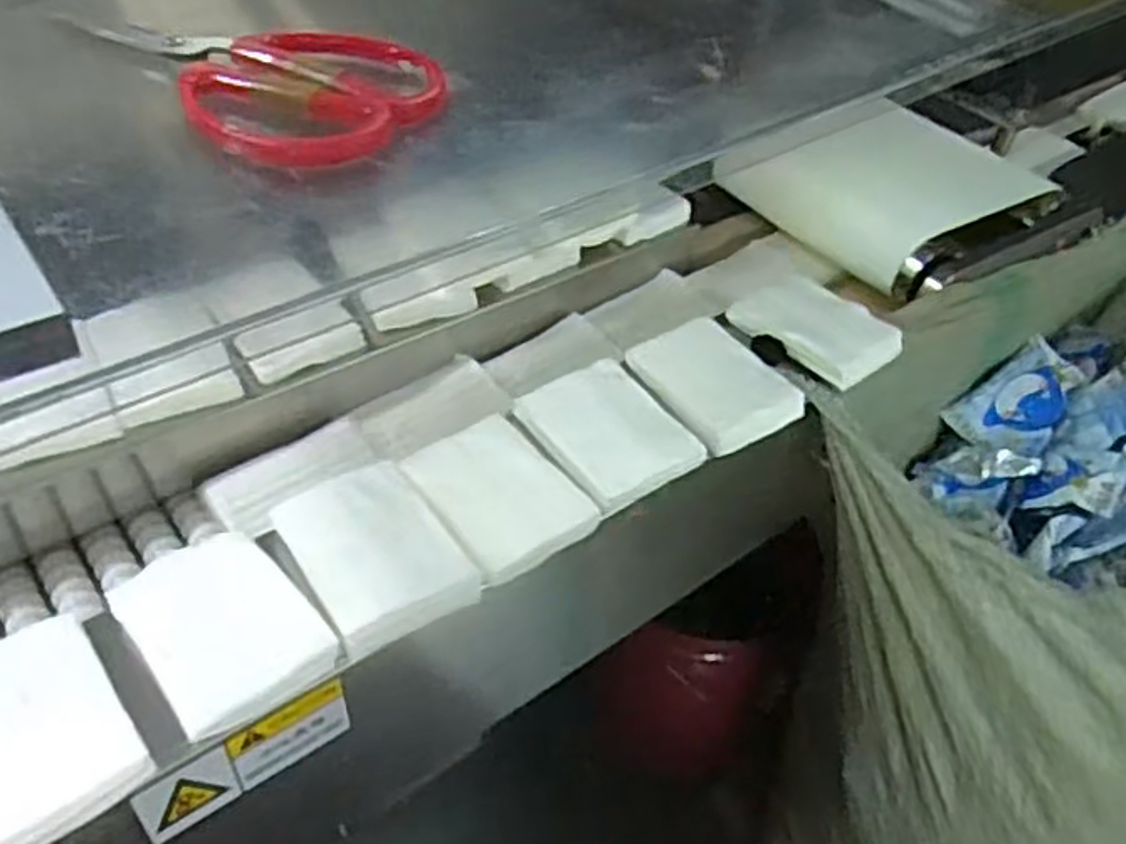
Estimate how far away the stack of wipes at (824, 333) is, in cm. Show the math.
Opposite edges: (754, 290), (883, 367)
True size ≈ 10.3 cm
Size in the image = sqrt((883 - 754)^2 + (367 - 290)^2) = 150 px
Focal length ≈ 960 px
Depth = focal length * true size / size in the image = 960 * 10.3 / 150 = 65.9 cm
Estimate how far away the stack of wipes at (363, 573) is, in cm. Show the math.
Opposite edges: (334, 477), (420, 627)
True size ≈ 9.0 cm
Size in the image = sqrt((420 - 334)^2 + (627 - 477)^2) = 173 px
Depth = focal length * true size / size in the image = 960 * 9.0 / 173 = 49.9 cm
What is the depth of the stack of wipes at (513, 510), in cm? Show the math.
Opposite edges: (457, 432), (552, 555)
True size ≈ 8.7 cm
Size in the image = sqrt((552 - 457)^2 + (555 - 432)^2) = 155 px
Depth = focal length * true size / size in the image = 960 * 8.7 / 155 = 53.9 cm
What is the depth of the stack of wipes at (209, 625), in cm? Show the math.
Opposite edges: (169, 553), (266, 713)
True size ≈ 9.2 cm
Size in the image = sqrt((266 - 169)^2 + (713 - 553)^2) = 187 px
Depth = focal length * true size / size in the image = 960 * 9.2 / 187 = 47.2 cm
